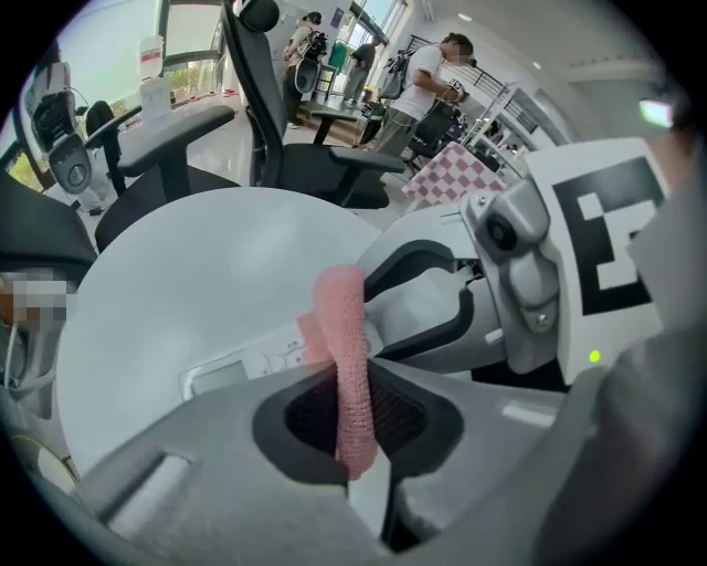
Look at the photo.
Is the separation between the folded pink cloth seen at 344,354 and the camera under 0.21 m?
Yes
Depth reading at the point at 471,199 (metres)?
0.079
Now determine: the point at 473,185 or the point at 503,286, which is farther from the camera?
point at 473,185
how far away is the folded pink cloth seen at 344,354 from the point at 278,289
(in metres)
0.092
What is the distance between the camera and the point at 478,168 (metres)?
0.887
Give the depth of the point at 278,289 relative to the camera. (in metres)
0.150
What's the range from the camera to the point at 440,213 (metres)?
0.095
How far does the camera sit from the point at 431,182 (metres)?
1.124
